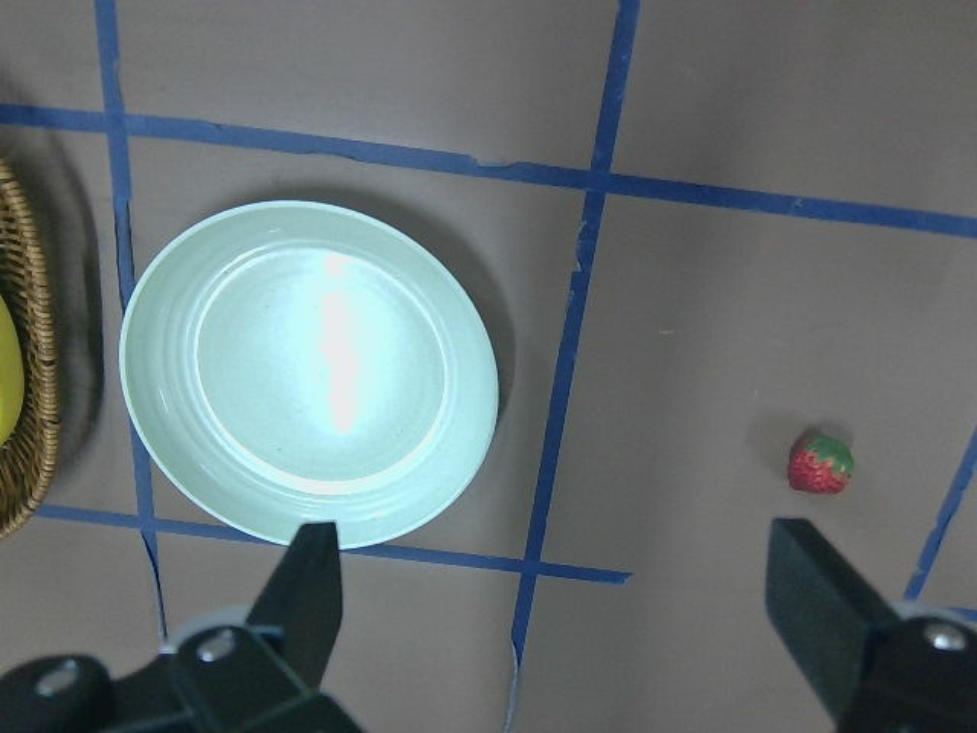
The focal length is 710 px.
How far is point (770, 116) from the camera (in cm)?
33.9
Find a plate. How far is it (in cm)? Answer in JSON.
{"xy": [307, 362], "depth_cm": 38.6}
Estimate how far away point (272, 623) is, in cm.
10.8
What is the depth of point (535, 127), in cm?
34.3
